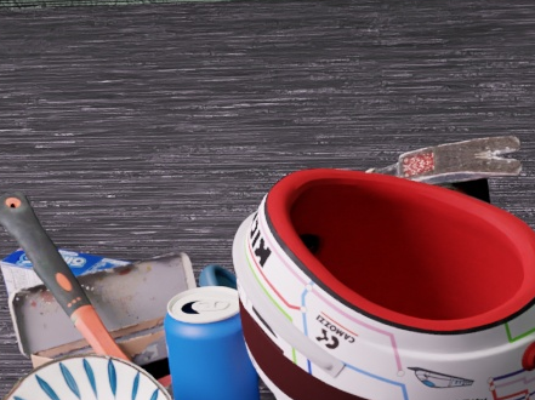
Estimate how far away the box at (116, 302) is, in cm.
116.8
